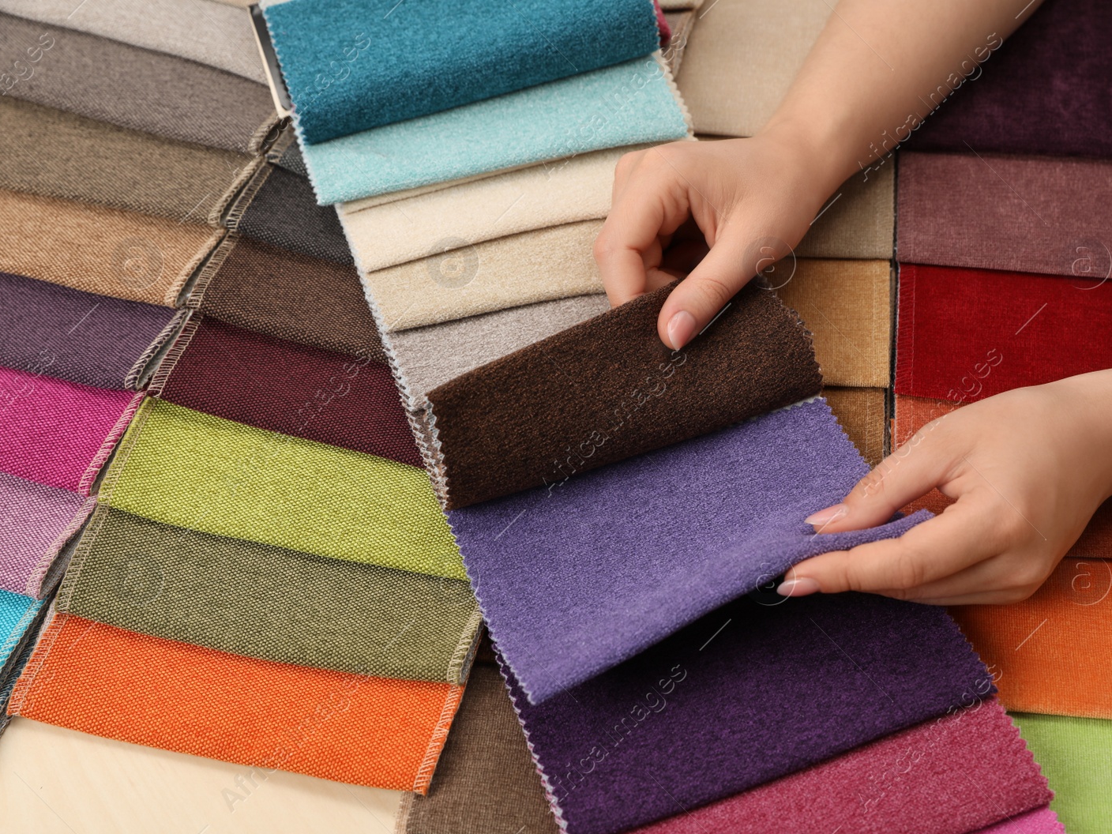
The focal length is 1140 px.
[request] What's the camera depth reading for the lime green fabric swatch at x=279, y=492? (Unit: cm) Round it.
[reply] 51 centimeters
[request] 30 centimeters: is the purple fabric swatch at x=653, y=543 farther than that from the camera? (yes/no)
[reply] yes
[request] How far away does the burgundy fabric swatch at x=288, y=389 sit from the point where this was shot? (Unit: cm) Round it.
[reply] 53 centimeters
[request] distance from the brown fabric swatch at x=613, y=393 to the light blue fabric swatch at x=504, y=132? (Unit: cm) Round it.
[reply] 16 centimeters
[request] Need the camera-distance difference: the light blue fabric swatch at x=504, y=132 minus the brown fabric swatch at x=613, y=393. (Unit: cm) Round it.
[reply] 8 centimeters
